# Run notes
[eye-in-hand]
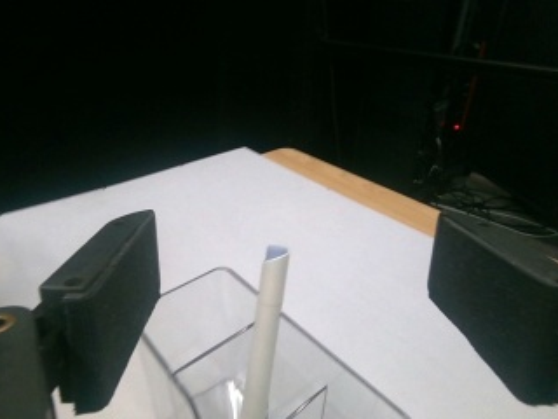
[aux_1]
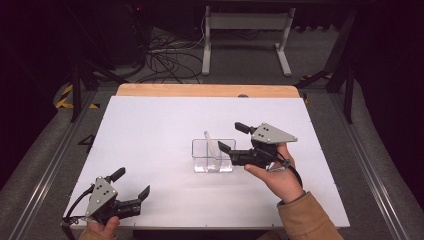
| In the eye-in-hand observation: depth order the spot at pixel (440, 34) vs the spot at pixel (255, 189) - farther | The spot at pixel (440, 34). |
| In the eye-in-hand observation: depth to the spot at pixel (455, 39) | 6 ft. |
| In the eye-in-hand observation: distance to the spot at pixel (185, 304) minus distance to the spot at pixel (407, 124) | -5 ft. |
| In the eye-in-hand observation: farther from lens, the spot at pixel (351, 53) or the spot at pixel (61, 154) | The spot at pixel (351, 53). |
